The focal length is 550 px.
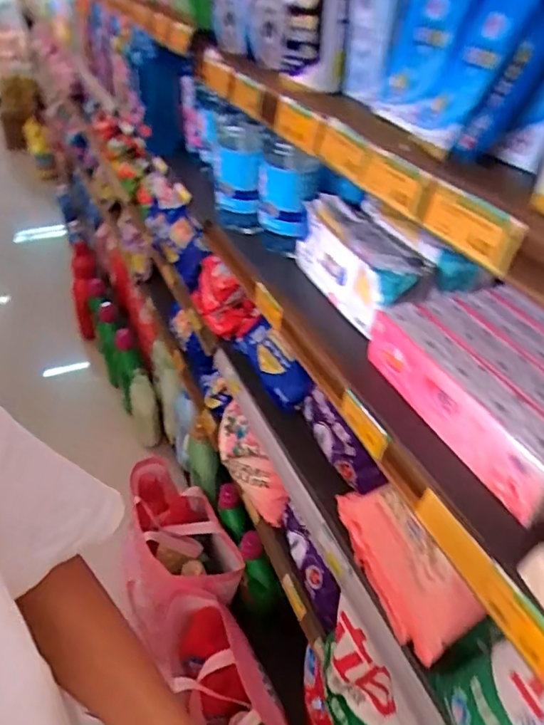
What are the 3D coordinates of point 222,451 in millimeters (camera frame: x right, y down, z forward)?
(-104, 186, 1154)

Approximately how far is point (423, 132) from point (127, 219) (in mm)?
1390

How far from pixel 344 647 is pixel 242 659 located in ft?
1.348

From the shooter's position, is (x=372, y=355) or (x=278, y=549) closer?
(x=372, y=355)

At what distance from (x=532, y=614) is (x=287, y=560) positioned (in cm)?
70.1

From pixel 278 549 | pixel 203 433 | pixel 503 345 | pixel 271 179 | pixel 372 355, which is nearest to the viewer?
pixel 503 345

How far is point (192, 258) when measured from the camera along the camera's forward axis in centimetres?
122.9

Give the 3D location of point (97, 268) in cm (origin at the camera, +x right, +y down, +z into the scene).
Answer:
(-71.9, -38.8, 226.3)

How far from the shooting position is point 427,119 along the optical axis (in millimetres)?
458

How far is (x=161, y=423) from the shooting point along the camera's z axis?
1.765m

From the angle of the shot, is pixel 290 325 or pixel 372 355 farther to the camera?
pixel 290 325

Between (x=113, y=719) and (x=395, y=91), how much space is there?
577mm

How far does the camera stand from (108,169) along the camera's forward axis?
1.750 m

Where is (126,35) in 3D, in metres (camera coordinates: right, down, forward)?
(-0.292, -0.656, 1.105)

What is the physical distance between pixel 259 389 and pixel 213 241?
29.7 cm

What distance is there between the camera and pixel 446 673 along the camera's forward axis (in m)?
0.644

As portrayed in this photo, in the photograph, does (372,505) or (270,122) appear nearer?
(270,122)

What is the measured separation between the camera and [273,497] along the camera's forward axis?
1116mm

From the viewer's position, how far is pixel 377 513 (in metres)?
0.772

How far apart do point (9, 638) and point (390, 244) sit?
1.964ft

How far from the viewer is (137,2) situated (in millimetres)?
925

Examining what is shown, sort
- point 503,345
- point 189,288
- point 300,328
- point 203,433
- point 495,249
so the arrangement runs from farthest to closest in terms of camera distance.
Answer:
point 203,433
point 189,288
point 300,328
point 503,345
point 495,249

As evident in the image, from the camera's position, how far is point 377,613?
28.48 inches
